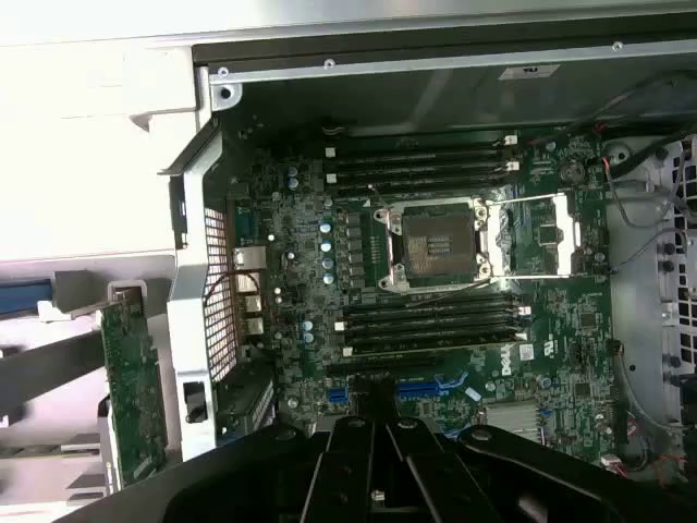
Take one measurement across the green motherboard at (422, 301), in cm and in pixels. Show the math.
Actual span ~ 28.6 cm
Endpoints: (263, 308), (609, 293)
Span in pixels = sqrt((609 - 263)**2 + (308 - 293)**2) = 346 px
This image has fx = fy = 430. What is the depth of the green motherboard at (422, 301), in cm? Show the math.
Depth = focal length * actual span / span in pixels = 430 * 28.6 / 346 = 35.5 cm
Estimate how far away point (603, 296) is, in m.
0.354
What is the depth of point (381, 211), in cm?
34.9
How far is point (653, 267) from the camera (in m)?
0.369
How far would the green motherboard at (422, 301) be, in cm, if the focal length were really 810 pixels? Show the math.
Depth = focal length * actual span / span in pixels = 810 * 28.6 / 346 = 67.0 cm
